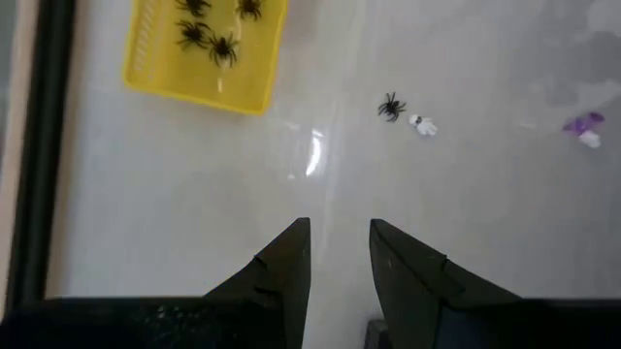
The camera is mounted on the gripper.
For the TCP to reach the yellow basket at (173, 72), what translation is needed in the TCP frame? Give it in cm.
left: 14.2 centimetres, up: 4.8 centimetres, forward: 21.1 centimetres
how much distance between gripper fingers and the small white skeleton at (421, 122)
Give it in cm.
about 28.0 centimetres
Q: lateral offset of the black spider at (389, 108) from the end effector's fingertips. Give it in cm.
right: 7.3 centimetres
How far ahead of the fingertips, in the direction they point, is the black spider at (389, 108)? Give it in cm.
about 25.9 centimetres
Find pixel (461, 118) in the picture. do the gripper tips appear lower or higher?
lower
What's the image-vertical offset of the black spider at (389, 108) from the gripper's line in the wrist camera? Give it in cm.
up: 0.8 centimetres
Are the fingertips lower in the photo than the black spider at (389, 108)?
yes
